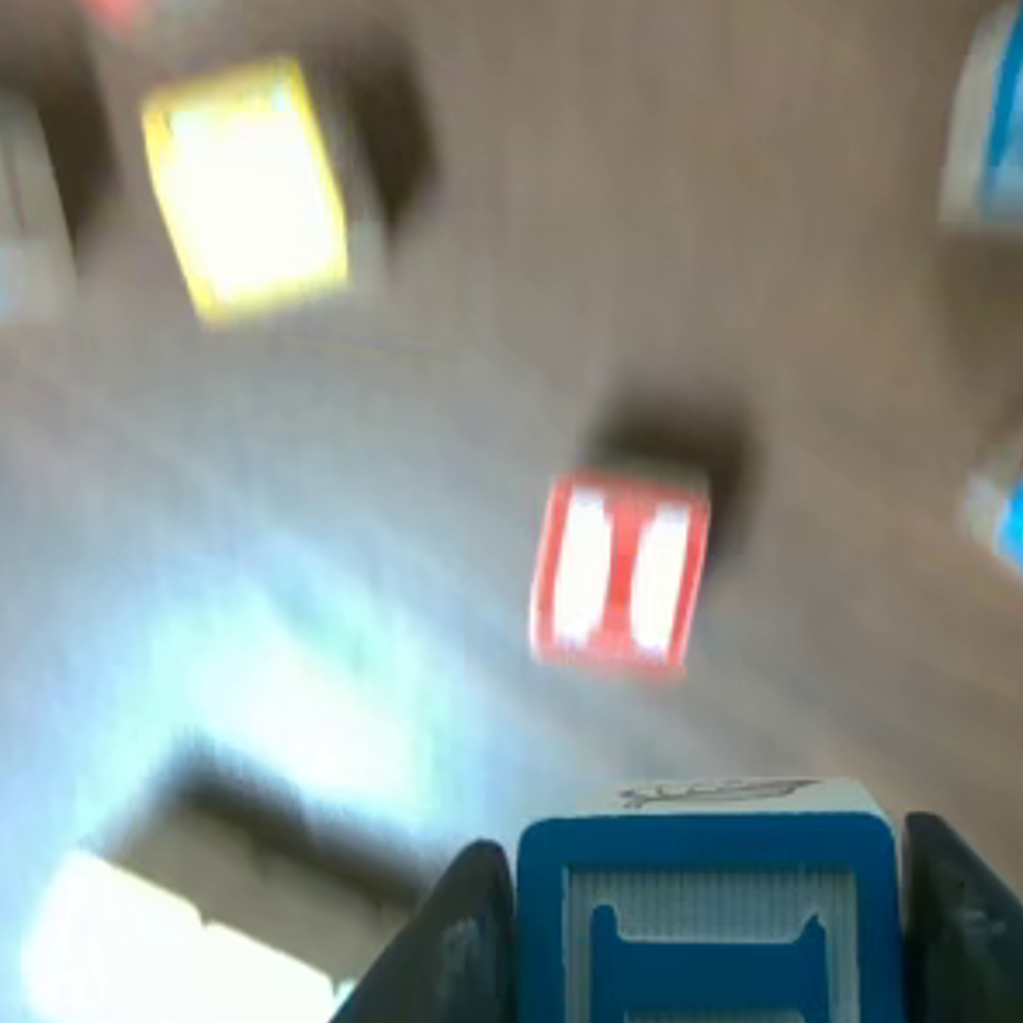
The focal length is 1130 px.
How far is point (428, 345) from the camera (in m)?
0.234
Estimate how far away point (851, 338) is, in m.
0.233
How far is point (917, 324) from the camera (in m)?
0.233
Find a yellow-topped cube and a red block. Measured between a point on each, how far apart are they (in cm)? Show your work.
Yellow-topped cube: pixel (251, 147), depth: about 19.8 cm
Red block: pixel (629, 525), depth: about 20.9 cm
Difference across the image: about 9.4 cm
Depth difference = 20.9 - 19.8 = 1.1 cm
Distance = sqrt(difference across the image^2 + depth difference^2) = sqrt(9.4^2 + 1.1^2) = 9.5 cm
